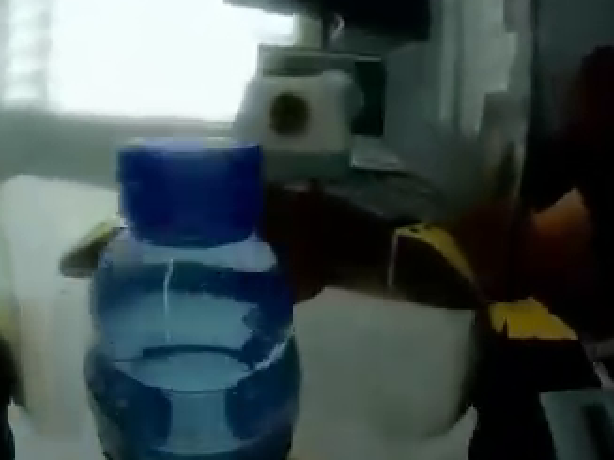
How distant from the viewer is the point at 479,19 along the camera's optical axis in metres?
1.067

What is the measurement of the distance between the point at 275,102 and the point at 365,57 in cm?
82.6

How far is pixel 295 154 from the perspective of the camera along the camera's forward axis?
233 millimetres

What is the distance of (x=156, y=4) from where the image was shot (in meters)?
1.101

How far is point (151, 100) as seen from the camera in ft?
3.891

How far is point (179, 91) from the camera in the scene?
46.29 inches

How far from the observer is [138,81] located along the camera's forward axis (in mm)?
1172

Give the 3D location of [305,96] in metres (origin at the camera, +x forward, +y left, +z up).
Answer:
(0.238, 0.000, 0.083)

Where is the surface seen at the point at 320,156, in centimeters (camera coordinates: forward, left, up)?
(23.6, -0.8, 4.4)

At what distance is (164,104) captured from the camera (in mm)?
1188

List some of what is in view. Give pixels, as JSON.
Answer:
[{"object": "clear dome cover", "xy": [252, 40]}, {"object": "bottle", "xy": [192, 378]}]

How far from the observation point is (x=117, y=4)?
1100 millimetres
